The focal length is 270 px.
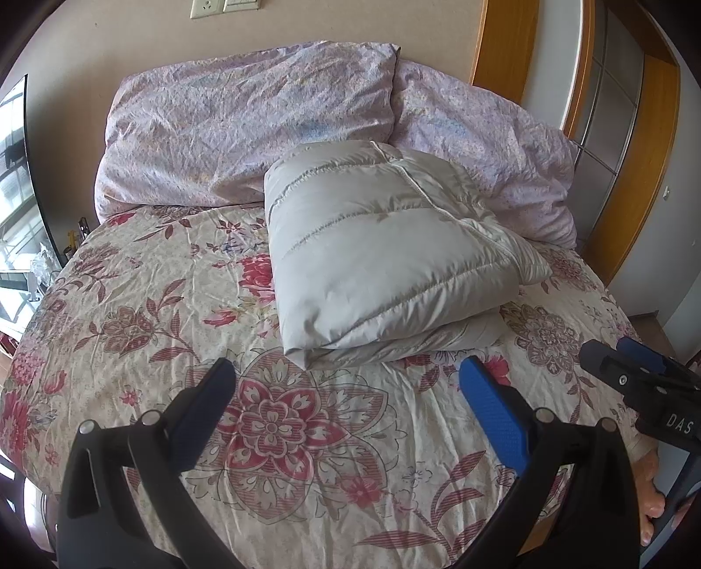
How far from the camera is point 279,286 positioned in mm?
224

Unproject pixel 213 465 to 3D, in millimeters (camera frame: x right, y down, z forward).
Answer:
(-105, 138, 153)

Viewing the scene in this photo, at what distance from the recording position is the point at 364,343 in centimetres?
19.6

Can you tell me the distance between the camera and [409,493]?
0.16 meters

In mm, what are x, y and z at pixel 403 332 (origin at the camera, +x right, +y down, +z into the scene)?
(41, 35, 197)

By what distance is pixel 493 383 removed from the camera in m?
0.08

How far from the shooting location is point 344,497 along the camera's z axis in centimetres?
15.2

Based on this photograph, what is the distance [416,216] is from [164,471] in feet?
0.83

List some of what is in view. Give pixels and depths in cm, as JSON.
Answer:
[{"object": "floral bedspread", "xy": [175, 306], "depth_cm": 25.9}, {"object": "light grey puffer jacket", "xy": [376, 258], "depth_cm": 20.6}]

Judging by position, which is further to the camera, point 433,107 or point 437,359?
point 433,107

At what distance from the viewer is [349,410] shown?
0.21 meters

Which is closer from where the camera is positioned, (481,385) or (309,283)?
(481,385)

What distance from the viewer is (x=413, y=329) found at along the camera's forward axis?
0.649 feet

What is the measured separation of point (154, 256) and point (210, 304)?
0.15 meters

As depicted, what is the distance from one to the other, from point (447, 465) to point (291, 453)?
12.7 cm

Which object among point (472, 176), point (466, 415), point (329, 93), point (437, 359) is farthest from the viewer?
point (472, 176)

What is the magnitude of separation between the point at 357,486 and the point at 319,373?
0.355 ft

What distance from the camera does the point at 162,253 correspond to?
1.055 feet
